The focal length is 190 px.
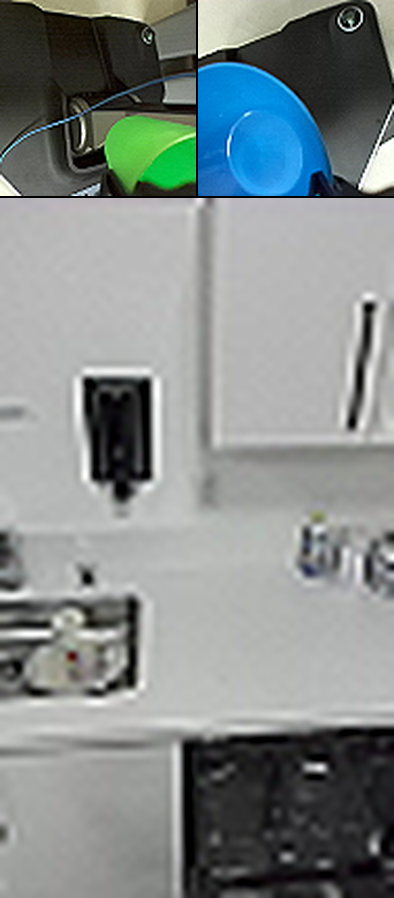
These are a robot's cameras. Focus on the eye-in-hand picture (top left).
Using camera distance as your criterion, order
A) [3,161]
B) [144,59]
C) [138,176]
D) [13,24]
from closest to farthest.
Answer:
[138,176] → [3,161] → [13,24] → [144,59]

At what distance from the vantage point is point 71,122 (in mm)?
394

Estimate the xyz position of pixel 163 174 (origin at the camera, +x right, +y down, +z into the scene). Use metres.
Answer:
(0.057, 0.067, 0.172)

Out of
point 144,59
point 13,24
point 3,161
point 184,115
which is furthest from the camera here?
point 144,59

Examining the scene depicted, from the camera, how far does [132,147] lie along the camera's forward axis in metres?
0.14

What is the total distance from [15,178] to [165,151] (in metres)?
0.32

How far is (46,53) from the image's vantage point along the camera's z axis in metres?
0.44

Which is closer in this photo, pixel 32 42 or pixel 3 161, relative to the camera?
pixel 3 161

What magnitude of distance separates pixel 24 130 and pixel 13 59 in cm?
15.6

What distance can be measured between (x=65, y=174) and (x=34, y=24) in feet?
1.17

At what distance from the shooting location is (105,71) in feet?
1.89

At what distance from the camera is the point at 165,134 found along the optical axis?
0.432ft

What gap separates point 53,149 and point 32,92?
0.438ft

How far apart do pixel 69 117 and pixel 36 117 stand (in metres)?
0.09

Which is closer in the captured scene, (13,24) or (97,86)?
(13,24)

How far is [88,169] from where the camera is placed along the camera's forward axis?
430mm

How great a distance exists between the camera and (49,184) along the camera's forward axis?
1.316 ft

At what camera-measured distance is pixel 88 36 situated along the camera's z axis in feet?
1.90

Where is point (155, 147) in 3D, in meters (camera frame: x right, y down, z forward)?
(0.035, 0.030, 0.120)

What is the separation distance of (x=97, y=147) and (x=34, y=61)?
23.6cm

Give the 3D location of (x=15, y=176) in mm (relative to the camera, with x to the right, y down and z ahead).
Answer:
(-166, 158, 369)

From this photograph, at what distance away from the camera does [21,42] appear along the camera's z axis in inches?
16.37

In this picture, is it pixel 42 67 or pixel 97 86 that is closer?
pixel 42 67
